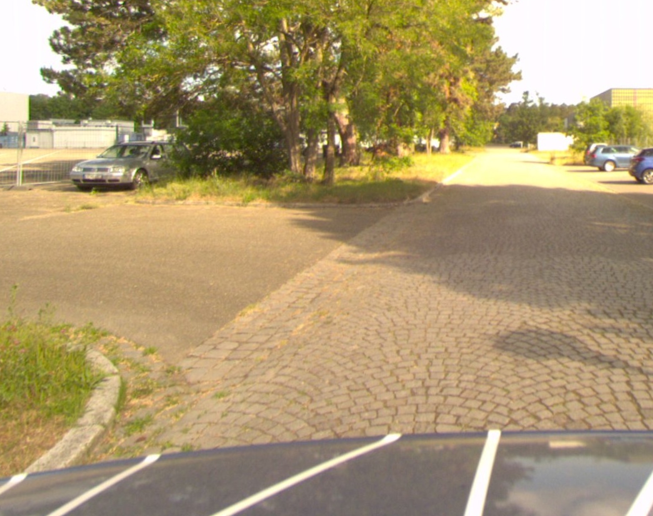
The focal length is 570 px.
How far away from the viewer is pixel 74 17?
21086 millimetres

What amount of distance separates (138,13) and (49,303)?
18570mm

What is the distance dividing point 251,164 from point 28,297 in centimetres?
1083

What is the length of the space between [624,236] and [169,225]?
869 centimetres

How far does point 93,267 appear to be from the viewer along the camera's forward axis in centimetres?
873

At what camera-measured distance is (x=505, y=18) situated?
12.0 metres

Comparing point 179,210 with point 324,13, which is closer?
point 324,13

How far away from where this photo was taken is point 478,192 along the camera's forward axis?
17777 millimetres

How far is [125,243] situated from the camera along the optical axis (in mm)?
10390

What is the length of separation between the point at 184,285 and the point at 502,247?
4368mm

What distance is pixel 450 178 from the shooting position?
23106 mm

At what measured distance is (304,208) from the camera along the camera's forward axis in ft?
46.5

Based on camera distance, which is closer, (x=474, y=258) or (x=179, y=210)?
(x=474, y=258)

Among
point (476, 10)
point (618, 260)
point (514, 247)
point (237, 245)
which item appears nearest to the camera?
point (618, 260)

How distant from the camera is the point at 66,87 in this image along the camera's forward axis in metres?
22.2

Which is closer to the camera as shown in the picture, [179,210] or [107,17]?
[179,210]

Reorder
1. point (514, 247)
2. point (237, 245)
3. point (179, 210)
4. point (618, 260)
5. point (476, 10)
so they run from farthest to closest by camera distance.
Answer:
point (179, 210), point (476, 10), point (237, 245), point (514, 247), point (618, 260)

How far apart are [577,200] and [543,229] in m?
5.79

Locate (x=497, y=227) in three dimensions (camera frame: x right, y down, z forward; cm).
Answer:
(325, -51, 1055)

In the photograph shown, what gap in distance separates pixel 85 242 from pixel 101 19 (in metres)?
14.0

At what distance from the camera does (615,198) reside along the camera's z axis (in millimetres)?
15747

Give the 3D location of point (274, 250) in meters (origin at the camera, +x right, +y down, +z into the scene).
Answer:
(-0.66, -0.14, 9.39)

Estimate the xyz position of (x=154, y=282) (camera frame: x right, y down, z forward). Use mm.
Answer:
(-1879, 221, 7844)
